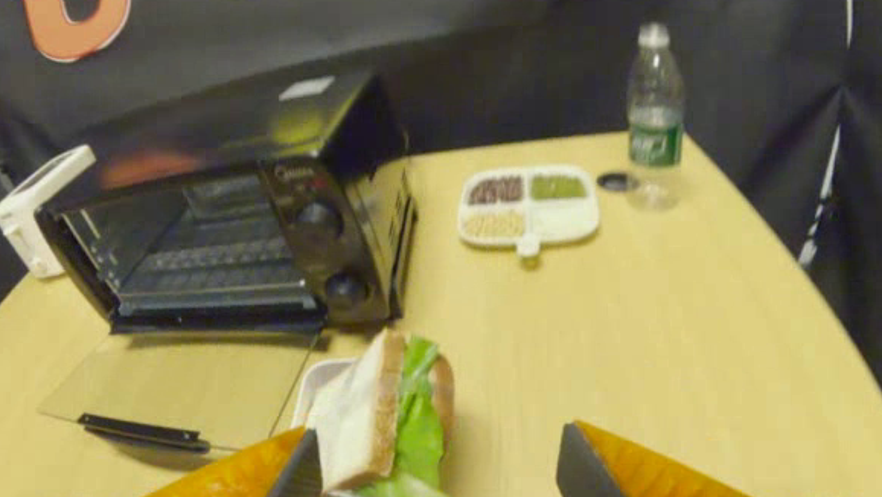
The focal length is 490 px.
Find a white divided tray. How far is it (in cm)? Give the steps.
Location: (509, 220)
Opposite edges: (457, 216), (598, 206)
Apparent size = √((598 − 457)² + (216 − 206)²) = 141 px
Real size ≈ 16.0 cm
Distance = focal length × real size / apparent size = 490 × 16.0 / 141 = 55.6 cm
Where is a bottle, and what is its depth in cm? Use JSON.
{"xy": [651, 75], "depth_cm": 44.0}
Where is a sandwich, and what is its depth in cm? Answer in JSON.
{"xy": [381, 406], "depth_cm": 24.2}
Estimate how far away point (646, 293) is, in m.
0.411
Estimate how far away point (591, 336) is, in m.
0.384
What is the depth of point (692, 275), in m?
0.415
